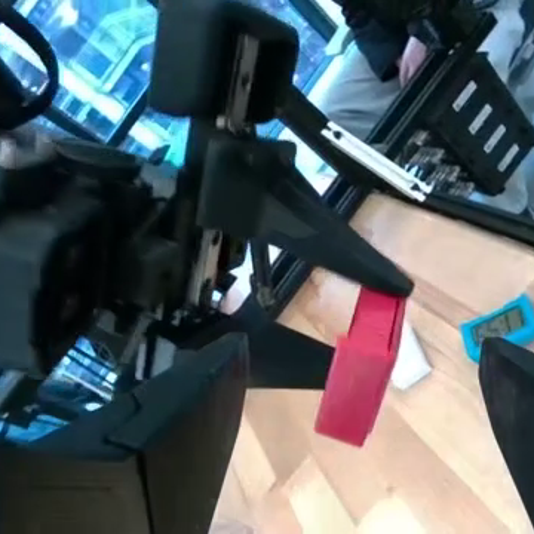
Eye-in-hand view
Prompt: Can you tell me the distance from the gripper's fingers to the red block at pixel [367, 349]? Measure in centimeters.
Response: Around 2.7 cm, I'd say.

